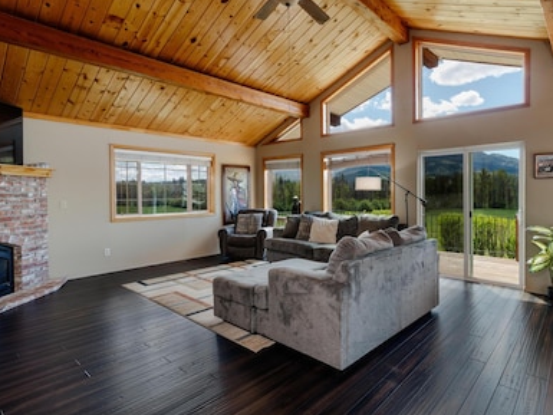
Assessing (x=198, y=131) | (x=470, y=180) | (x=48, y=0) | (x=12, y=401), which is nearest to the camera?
(x=12, y=401)

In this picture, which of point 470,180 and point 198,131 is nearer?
point 470,180

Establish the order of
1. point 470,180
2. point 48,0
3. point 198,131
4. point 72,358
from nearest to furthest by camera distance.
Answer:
point 72,358
point 48,0
point 470,180
point 198,131

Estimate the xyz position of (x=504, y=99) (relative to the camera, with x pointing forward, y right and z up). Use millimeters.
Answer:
(4066, 3081, 1452)

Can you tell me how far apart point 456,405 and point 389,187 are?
3911 mm

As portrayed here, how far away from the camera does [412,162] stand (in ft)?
16.6

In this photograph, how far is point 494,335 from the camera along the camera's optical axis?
279cm

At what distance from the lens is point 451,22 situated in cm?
410

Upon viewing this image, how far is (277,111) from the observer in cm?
633

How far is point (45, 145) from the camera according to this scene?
545cm

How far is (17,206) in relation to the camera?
495 cm

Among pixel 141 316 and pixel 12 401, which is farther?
pixel 141 316

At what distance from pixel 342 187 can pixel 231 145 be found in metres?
2.64

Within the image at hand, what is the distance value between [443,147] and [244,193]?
4471 millimetres

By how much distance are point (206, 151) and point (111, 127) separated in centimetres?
170

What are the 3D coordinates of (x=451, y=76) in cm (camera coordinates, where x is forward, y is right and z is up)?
(458, 260, 193)

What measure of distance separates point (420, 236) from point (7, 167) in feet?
16.2

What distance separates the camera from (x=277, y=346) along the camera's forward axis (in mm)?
2881

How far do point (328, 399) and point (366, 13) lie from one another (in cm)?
426

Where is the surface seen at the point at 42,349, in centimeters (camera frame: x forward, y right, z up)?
(319, -185, -115)

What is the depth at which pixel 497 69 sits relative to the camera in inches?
162

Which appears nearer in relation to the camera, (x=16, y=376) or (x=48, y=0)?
(x=16, y=376)

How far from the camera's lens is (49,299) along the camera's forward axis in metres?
4.62
